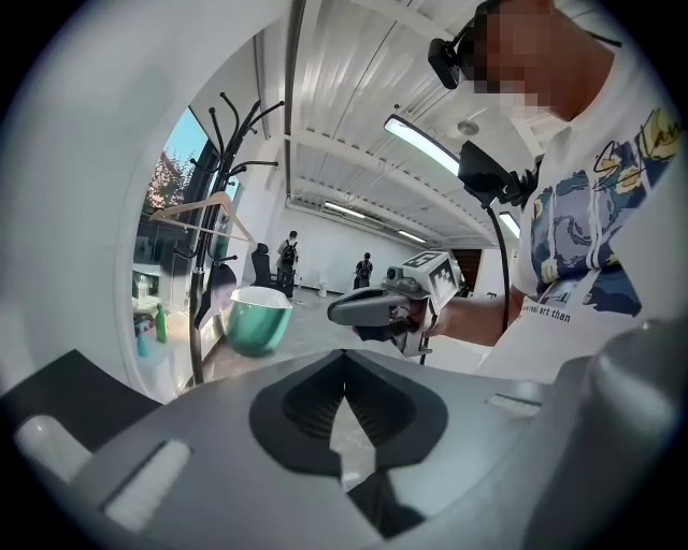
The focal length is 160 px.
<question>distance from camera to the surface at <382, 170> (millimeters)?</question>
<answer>The surface at <382, 170> sits about 2186 mm away.</answer>
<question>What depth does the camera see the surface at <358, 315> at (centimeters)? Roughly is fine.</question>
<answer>Looks like 21 cm.</answer>
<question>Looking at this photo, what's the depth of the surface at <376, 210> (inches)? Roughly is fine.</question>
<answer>Approximately 153 in.</answer>
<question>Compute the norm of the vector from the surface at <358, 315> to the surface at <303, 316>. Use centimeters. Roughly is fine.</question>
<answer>About 278 cm apart.</answer>
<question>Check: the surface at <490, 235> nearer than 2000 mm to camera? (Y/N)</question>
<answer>N</answer>
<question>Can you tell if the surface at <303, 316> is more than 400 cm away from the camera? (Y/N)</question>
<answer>N</answer>
